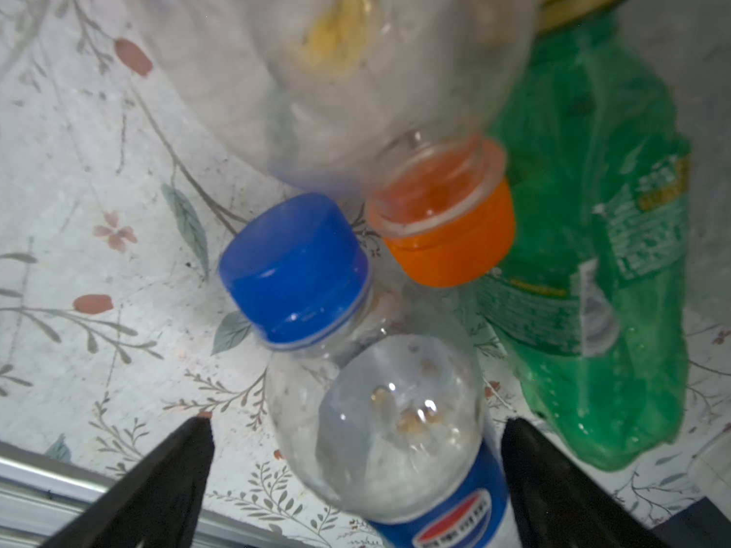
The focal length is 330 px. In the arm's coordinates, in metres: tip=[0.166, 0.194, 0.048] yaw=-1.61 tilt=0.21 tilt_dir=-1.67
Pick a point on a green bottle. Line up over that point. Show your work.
Green bottle: pixel (581, 298)
Going straight down, the gripper lands at: (355, 436)
Offset right in the picture ≈ 0.056 m
Offset up in the picture ≈ 0.041 m
Picture right, in the arm's axes = (cos(yaw), sin(yaw)) = (cos(-1.61), sin(-1.61)) = (-0.039, -0.999)
Picture up, in the arm's axes = (-sin(yaw), cos(yaw)) = (0.999, -0.039)
Move = offset right × picture right + offset up × picture up = 0.056 × (-0.039, -0.999) + 0.041 × (0.999, -0.039) = (0.039, -0.058) m
New position = tip + move = (0.166, 0.194) + (0.039, -0.058) = (0.205, 0.136) m
Distance to move = √(0.039² + (-0.058)²) = 0.070 m
Already lined up (within 0.02 m)? 0.070 ≥ 0.02, so no
